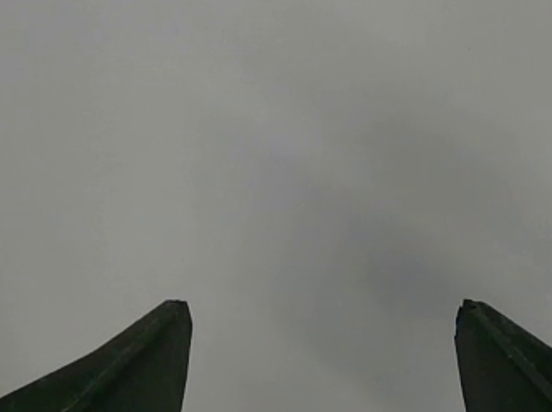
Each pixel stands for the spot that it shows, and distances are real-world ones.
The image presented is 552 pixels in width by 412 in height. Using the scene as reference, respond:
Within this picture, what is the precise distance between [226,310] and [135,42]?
0.591 feet

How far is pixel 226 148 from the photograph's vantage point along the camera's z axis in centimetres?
39.1

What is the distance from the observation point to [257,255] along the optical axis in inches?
14.85

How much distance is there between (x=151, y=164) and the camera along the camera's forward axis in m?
0.413

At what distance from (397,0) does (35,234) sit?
0.916ft

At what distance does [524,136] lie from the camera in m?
0.317

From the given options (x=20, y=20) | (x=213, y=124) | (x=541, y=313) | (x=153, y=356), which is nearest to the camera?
(x=153, y=356)

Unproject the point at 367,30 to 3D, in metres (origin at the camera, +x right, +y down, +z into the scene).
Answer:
(0.050, -0.096, 0.357)

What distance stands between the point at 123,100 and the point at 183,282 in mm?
123

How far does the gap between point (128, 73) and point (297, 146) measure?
129mm

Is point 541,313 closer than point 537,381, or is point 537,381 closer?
point 537,381

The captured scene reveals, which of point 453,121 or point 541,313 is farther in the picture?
point 453,121

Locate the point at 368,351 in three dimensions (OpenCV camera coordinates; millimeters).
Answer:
(50, 78, 345)

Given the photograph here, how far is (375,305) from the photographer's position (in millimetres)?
345

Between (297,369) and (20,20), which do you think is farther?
(20,20)

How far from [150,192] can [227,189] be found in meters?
0.055

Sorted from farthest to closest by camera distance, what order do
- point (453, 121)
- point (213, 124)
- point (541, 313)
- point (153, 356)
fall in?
1. point (213, 124)
2. point (453, 121)
3. point (541, 313)
4. point (153, 356)

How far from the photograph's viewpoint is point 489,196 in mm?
323

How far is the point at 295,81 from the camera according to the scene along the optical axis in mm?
374

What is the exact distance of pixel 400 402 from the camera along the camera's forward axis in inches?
13.21

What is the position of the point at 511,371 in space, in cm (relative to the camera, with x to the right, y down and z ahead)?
(3.8, 2.7, 10.3)

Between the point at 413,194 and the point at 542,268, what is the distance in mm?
75

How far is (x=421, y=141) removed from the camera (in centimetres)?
34.0
